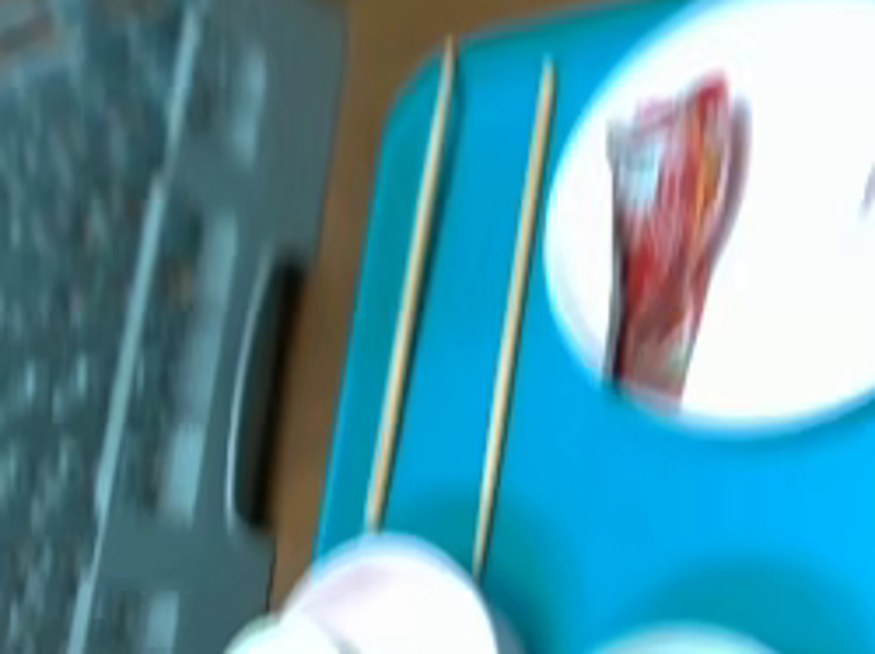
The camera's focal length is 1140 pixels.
(1) Jaw opening for the red wrapper?
Solution: 1.8 inches.
(2) How long would the red wrapper be if I held it up to a ruler?
Solution: 5.0 inches.
(3) How far is the white plate at 848,257 from where the picture was taken?
Solution: 16.8 inches.
